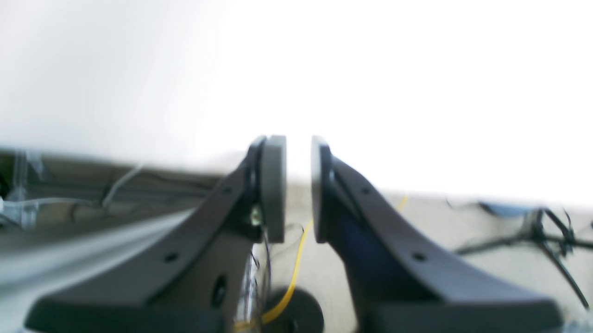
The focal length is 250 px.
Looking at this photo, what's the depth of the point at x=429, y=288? 4.7 centimetres
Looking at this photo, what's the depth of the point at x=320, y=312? 85.4 centimetres
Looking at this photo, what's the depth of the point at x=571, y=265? 88.0 centimetres
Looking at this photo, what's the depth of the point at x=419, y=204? 89.7 centimetres
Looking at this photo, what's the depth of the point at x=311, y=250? 89.2 centimetres
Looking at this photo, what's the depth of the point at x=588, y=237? 88.8 centimetres
